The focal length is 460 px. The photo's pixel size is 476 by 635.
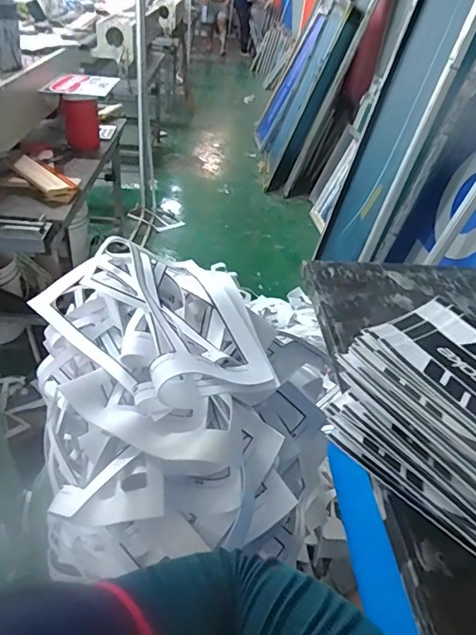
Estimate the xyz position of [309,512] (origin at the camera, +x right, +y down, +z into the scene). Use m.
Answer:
(0.121, 0.337, 0.798)

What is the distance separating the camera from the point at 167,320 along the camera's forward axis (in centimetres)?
57.0

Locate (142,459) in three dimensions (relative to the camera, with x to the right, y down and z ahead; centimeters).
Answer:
(-10.2, 15.2, 48.6)

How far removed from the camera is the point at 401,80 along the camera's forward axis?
79.07 inches

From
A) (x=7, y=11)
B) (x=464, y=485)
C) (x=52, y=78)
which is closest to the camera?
(x=464, y=485)

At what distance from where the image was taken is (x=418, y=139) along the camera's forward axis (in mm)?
1764

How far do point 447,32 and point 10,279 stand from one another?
192.6 cm

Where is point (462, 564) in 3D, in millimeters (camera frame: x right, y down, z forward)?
(150, 166, 317)

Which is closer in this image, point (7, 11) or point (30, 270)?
point (7, 11)

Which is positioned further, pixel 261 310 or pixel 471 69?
pixel 261 310

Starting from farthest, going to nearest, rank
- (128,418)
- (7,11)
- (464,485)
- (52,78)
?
(52,78)
(7,11)
(128,418)
(464,485)

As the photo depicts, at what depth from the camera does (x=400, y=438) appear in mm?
355

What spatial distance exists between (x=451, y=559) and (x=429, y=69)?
1.902 metres

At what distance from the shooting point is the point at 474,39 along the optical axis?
1.537 m

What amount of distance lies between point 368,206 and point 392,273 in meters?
1.696

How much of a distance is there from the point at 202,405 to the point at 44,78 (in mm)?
1789

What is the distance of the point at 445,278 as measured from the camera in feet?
2.016

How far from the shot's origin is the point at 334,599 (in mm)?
228

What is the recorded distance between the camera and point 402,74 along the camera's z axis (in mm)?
2008

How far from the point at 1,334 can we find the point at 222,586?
2041mm

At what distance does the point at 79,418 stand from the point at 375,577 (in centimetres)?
45.3

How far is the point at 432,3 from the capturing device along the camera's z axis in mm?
1824

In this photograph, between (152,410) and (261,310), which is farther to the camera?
(261,310)
